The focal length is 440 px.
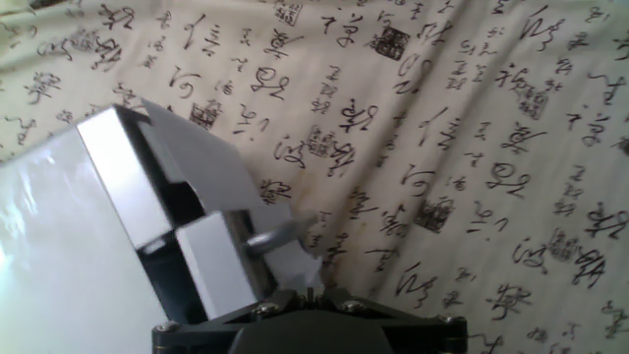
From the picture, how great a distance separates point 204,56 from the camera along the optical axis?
1.702 ft

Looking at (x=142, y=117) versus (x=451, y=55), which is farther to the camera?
(x=451, y=55)

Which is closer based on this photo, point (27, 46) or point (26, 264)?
point (26, 264)

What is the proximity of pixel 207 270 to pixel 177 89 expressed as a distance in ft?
1.099

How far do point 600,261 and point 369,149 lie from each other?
0.892ft

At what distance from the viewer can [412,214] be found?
19.21 inches

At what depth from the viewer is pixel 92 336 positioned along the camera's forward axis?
235mm

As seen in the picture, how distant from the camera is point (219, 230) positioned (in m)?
0.239

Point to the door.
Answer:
[201, 161]

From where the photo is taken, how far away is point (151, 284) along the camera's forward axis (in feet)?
0.769

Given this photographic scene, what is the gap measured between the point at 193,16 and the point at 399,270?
1.230 ft

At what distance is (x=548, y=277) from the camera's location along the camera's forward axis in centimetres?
47.6

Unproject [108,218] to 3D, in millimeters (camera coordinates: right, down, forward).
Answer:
(-111, 24, 237)

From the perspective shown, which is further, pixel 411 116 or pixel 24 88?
pixel 24 88

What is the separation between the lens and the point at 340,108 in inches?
19.80

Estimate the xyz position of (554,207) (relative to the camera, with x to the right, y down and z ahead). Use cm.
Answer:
(25.5, 3.8, 47.9)

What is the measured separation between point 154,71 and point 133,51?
0.035 metres

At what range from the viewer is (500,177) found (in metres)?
0.485
